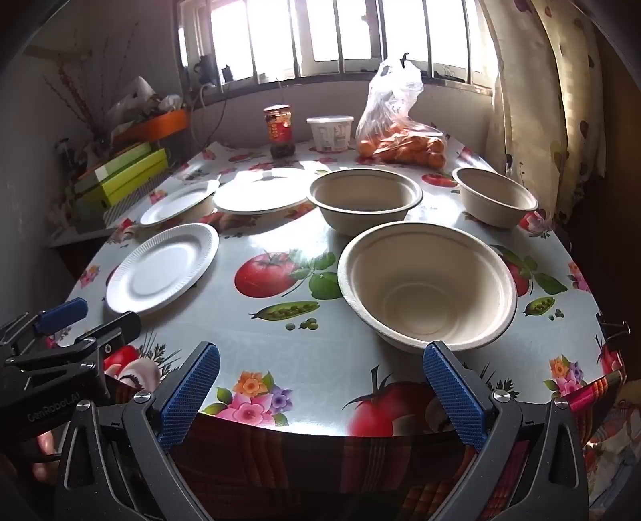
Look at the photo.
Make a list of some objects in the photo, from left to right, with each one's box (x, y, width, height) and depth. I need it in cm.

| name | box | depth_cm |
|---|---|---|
| white paper plate | [106, 223, 113, 90] | 27.3 |
| orange box | [113, 109, 76, 39] | 55.9 |
| white paper plate | [140, 180, 80, 46] | 44.4 |
| white paper plate | [213, 168, 103, 46] | 40.6 |
| glass jar | [264, 105, 31, 54] | 50.6 |
| white plastic tub | [307, 116, 47, 36] | 53.1 |
| beige paper bowl | [308, 168, 115, 68] | 31.2 |
| beige paper bowl | [337, 222, 180, 131] | 20.7 |
| plastic bag of oranges | [356, 57, 89, 113] | 46.7 |
| beige paper bowl | [453, 167, 85, 61] | 30.0 |

